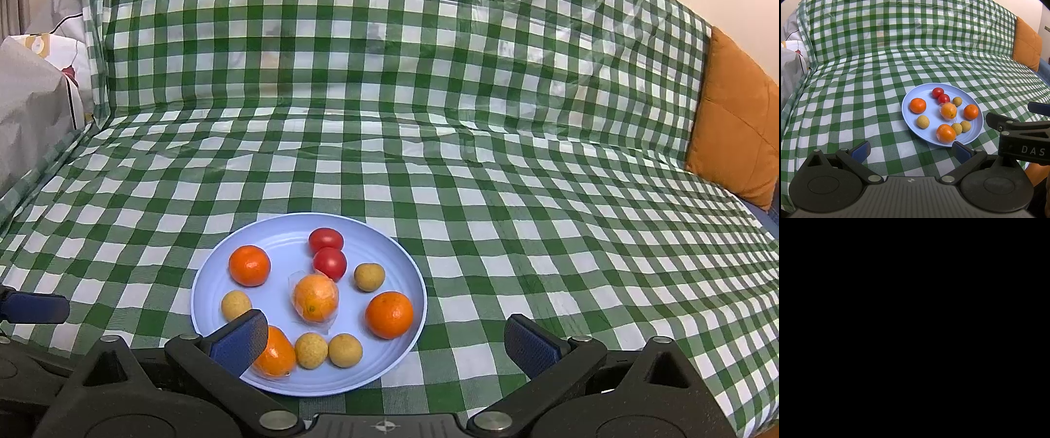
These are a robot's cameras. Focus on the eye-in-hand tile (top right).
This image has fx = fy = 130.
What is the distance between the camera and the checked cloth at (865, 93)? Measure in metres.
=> about 0.346 m
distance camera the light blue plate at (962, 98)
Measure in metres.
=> about 0.332 m
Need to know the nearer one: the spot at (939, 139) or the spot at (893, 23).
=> the spot at (939, 139)
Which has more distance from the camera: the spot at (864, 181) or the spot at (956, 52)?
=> the spot at (956, 52)
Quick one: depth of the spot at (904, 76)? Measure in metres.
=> about 0.402 m
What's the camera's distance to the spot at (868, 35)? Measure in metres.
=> about 0.472 m
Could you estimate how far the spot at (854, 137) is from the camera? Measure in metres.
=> about 0.245 m
